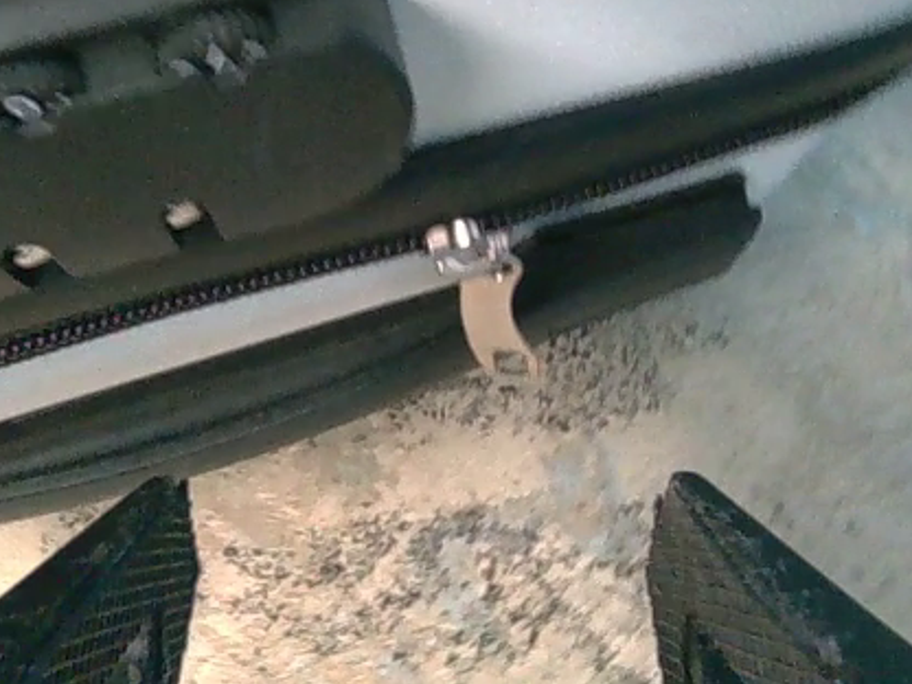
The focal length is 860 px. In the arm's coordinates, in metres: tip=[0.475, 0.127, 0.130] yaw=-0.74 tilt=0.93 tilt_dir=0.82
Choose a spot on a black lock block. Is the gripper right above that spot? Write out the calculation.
Black lock block: at (36, 145)
Where the gripper would land: (417, 581)
Gap right in the picture ≈ -0.031 m
Gap up in the picture ≈ 0.025 m
Picture right, in the arm's axes = (cos(yaw), sin(yaw)) = (cos(-0.74), sin(-0.74)) = (0.738, -0.674)
Picture up, in the arm's axes = (-sin(yaw), cos(yaw)) = (0.674, 0.738)
Move = gap right × picture right + gap up × picture up = -0.031 × (0.738, -0.674) + 0.025 × (0.674, 0.738) = (-0.006, 0.039) m
Goal = tip + move = (0.475, 0.127) + (-0.006, 0.039) = (0.469, 0.166) m
Distance to move = √((-0.006)² + 0.039²) = 0.039 m
Lined up (within 0.02 m)? 0.039 ≥ 0.02, so no
